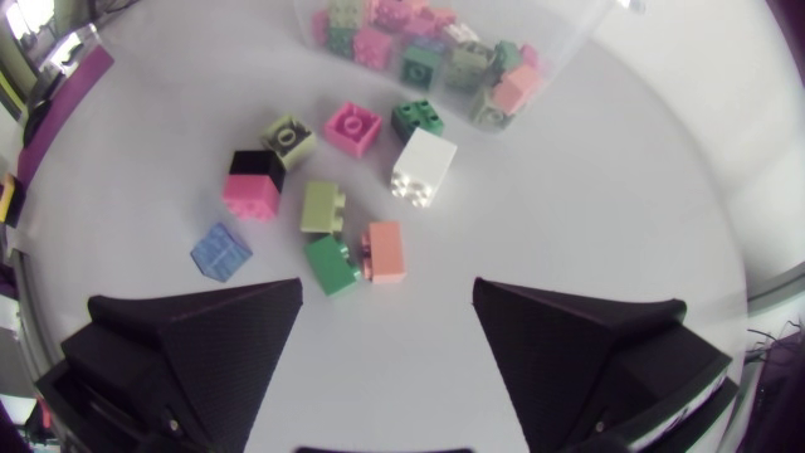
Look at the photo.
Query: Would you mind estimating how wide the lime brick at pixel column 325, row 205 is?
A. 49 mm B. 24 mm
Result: B.
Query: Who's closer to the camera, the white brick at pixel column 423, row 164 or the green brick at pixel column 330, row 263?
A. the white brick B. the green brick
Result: B.
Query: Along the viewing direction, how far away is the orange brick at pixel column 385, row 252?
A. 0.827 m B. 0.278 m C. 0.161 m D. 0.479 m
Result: C.
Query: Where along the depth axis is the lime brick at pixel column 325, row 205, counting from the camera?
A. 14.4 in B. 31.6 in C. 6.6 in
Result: C.
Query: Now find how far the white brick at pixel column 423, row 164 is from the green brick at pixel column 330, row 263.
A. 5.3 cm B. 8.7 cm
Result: B.
